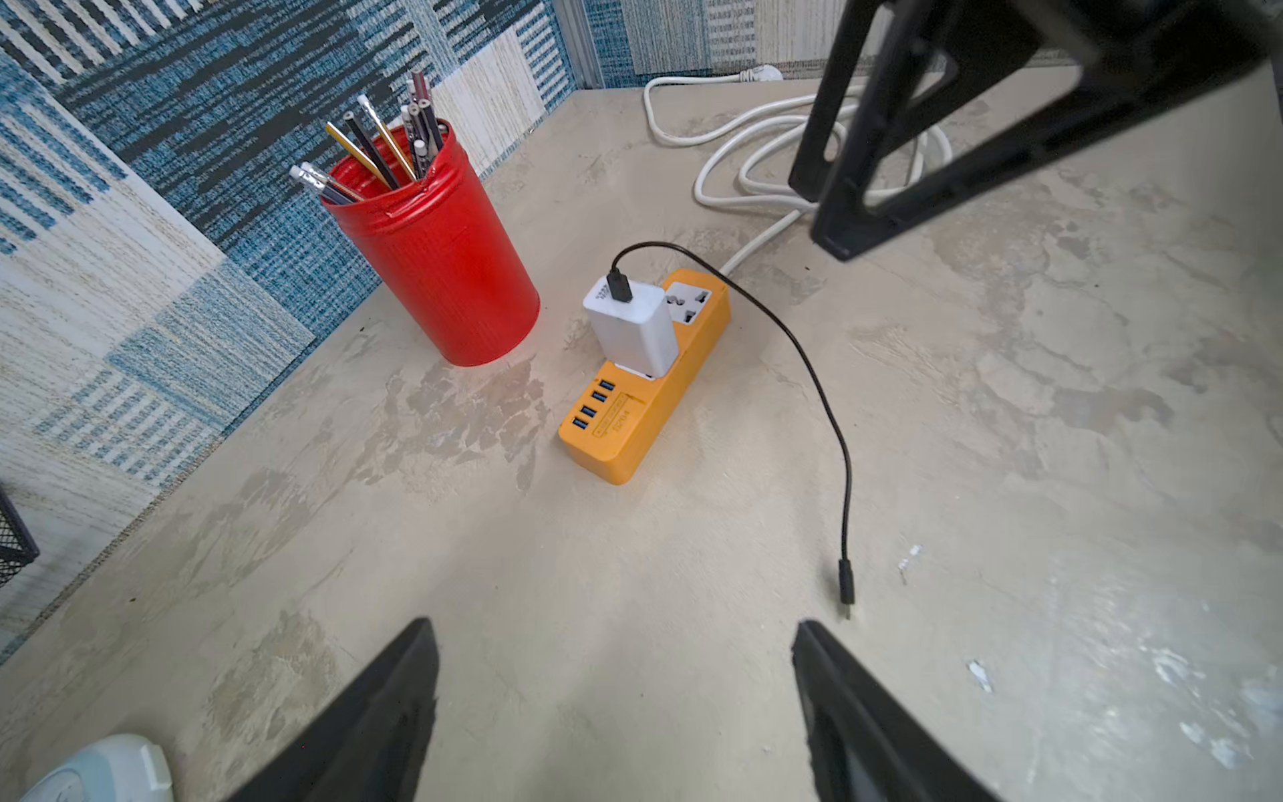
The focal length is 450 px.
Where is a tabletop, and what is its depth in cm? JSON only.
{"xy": [1040, 484], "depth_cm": 22.7}
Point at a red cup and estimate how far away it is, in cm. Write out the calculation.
Pixel: (432, 256)
Edge pixels: (381, 277), (498, 217)
Size in the image = sqrt((498 - 381)^2 + (277 - 217)^2) = 131 px
Physical size: about 9.6 cm
Distance = focal length * physical size / size in the image = 450 * 9.6 / 131 = 33.0 cm
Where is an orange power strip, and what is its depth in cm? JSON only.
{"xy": [625, 431], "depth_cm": 28.0}
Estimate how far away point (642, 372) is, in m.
0.300
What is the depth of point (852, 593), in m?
0.216
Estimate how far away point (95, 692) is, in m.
0.314
